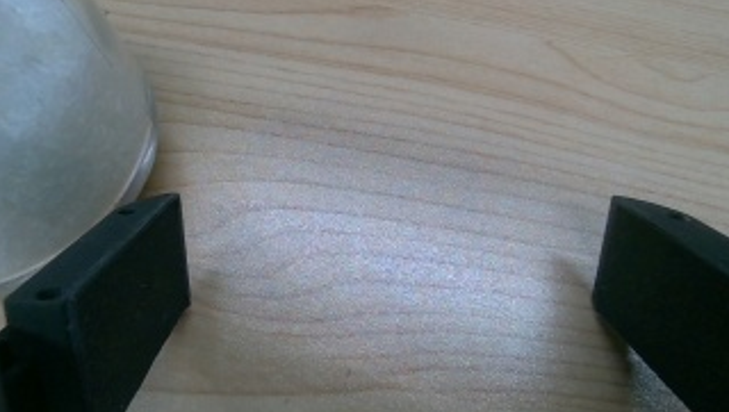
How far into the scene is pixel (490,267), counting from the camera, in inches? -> 5.6
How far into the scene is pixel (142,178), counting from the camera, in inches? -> 5.4
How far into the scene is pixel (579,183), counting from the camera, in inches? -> 6.1
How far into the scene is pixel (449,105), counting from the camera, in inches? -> 6.5
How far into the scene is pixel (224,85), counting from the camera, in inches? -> 6.6
